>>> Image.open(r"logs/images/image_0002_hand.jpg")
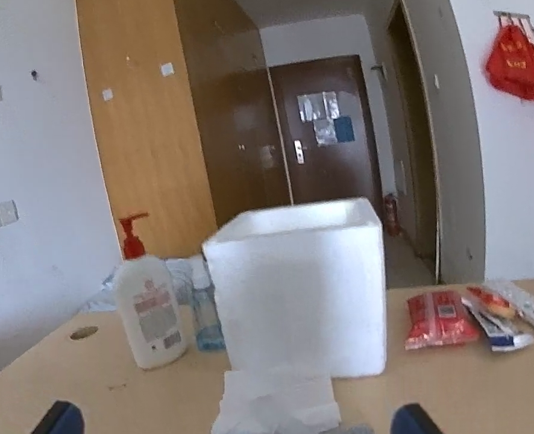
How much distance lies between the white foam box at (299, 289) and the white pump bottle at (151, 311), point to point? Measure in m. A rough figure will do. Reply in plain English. The actual distance between the white foam box at (299, 289) and the white pump bottle at (151, 311) is close to 0.2 m.
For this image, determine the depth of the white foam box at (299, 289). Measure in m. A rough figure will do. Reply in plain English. The camera depth at the white foam box at (299, 289) is 0.3 m.
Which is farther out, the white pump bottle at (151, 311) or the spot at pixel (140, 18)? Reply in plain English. For the white pump bottle at (151, 311) versus the spot at pixel (140, 18), the deeper object is the spot at pixel (140, 18).
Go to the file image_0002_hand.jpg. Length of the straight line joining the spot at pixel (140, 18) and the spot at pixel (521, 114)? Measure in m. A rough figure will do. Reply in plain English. Between the spot at pixel (140, 18) and the spot at pixel (521, 114), the distance is 1.9 m.
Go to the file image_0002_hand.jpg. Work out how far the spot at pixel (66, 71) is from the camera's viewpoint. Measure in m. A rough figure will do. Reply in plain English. The picture puts the spot at pixel (66, 71) at a depth of 1.6 m.
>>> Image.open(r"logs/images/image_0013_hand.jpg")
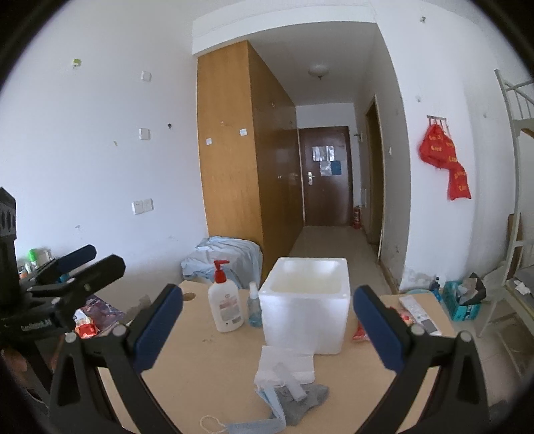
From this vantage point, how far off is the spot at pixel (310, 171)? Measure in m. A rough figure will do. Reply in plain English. The spot at pixel (310, 171) has a depth from the camera of 3.9 m.
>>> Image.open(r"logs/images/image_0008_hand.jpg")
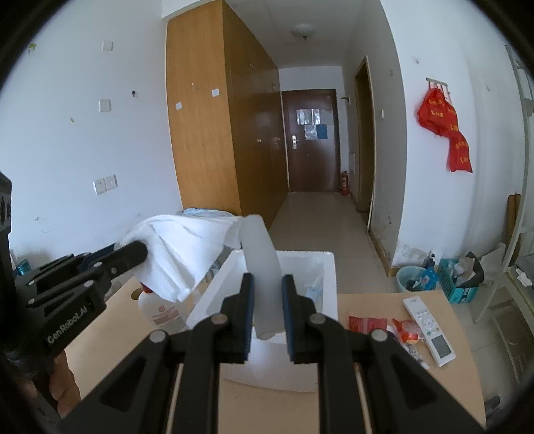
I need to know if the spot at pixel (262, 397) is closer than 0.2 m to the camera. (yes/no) no
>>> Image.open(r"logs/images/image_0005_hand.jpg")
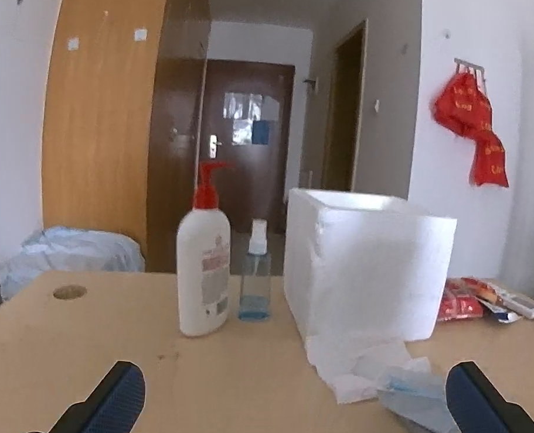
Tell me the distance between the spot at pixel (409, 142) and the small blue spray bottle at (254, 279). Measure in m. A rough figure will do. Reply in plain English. As the crow flies, the spot at pixel (409, 142) to the small blue spray bottle at (254, 279) is 1.5 m.
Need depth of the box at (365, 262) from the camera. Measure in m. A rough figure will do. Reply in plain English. The estimated depth of the box at (365, 262) from the camera is 0.4 m.
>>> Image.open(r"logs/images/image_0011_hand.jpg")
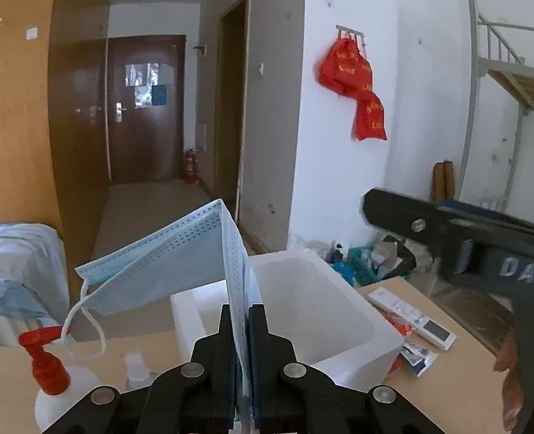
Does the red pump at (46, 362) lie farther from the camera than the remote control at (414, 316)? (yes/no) no
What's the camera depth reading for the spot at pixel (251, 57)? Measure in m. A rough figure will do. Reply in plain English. The z-distance from the camera to the spot at pixel (251, 57) is 1.9 m.
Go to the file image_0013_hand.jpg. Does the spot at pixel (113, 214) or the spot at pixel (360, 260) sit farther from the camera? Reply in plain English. Between the spot at pixel (360, 260) and the spot at pixel (113, 214), the one that lies farther from the camera is the spot at pixel (360, 260).
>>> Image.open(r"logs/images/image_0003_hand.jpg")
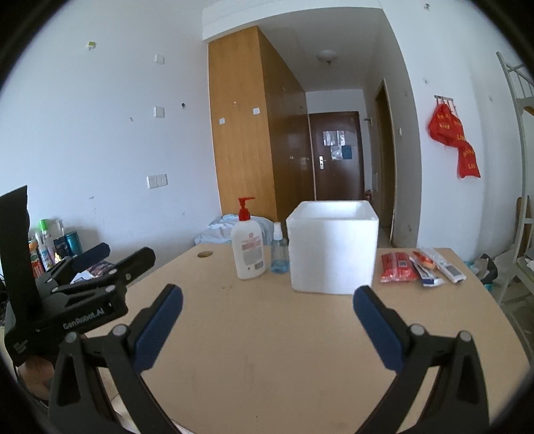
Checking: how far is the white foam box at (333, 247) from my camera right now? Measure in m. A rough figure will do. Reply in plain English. The white foam box at (333, 247) lies at roughly 0.4 m from the camera.
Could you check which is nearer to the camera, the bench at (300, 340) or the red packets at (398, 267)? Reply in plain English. Looking at the bench at (300, 340) and the red packets at (398, 267), the camera sits closer to the bench.
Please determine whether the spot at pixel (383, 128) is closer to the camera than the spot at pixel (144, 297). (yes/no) no
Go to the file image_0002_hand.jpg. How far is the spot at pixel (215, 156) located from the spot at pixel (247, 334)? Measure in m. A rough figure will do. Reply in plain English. The spot at pixel (247, 334) lies at a distance from the spot at pixel (215, 156) of about 1.7 m.
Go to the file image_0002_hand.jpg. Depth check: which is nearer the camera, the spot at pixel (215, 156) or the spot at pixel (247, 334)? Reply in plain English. Checking the spot at pixel (215, 156) against the spot at pixel (247, 334), the one with less depth is the spot at pixel (247, 334).
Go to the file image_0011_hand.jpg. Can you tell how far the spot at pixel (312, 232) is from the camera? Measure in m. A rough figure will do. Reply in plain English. The z-distance from the camera to the spot at pixel (312, 232) is 1.8 m.
